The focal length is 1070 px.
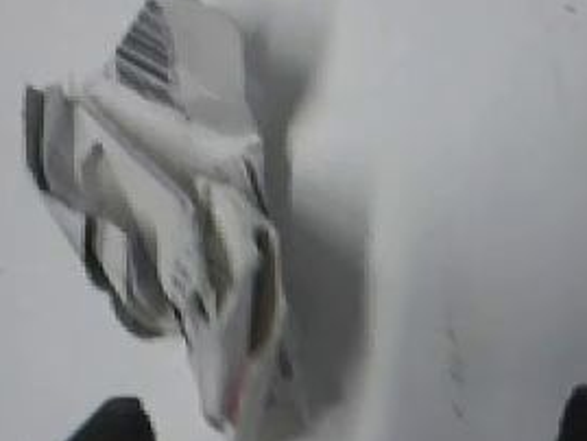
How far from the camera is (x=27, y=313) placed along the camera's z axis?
0.616 feet

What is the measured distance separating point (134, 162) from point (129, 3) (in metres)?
0.026

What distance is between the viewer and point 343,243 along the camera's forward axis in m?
0.176

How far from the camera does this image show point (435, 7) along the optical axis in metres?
0.171

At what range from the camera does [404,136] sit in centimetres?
17.3

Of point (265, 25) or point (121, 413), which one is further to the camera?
point (265, 25)

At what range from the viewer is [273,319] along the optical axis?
16.7 cm

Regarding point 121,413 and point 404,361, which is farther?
point 404,361

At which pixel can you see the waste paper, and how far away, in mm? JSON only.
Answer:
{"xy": [173, 239], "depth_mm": 177}

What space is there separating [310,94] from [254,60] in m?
0.011

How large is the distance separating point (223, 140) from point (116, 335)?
0.038m

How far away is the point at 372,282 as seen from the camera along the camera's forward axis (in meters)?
0.176

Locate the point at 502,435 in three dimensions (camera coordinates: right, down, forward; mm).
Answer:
(34, 35, 173)

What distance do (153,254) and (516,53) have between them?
0.220 feet

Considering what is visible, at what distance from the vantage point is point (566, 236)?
0.554ft

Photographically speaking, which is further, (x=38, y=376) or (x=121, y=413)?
(x=38, y=376)

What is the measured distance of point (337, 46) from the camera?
6.88 inches

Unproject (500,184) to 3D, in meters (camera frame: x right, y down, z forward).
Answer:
(0.033, -0.006, 0.171)
